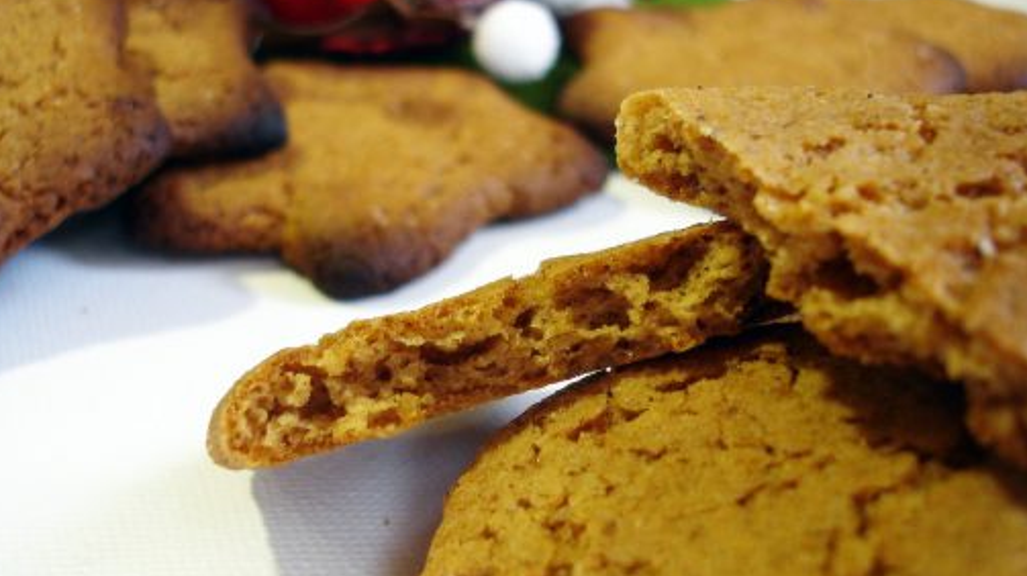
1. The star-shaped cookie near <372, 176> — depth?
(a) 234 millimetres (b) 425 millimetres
a
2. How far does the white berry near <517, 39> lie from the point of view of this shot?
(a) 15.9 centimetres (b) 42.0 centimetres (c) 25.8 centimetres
c
